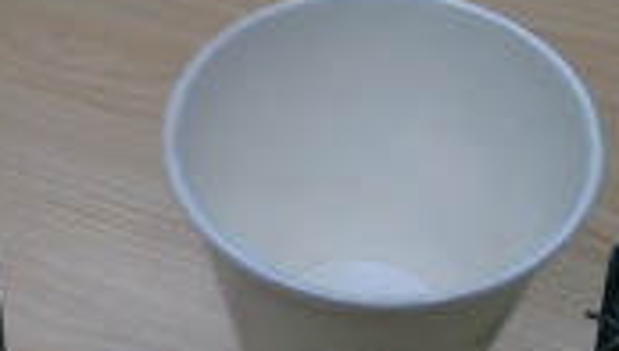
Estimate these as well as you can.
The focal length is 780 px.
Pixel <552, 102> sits 14.0 cm from the camera.
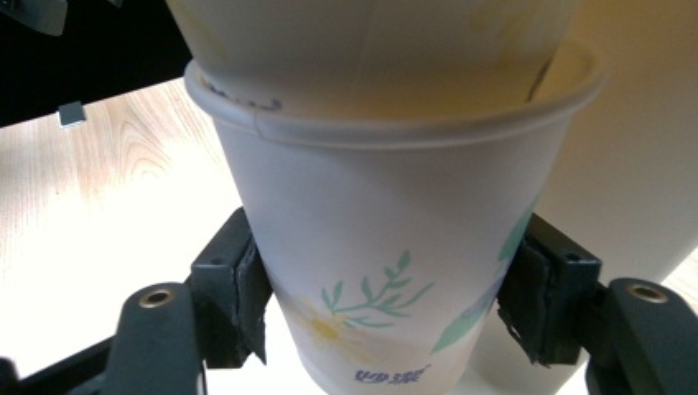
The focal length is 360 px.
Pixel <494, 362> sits 14.4 cm from the camera.
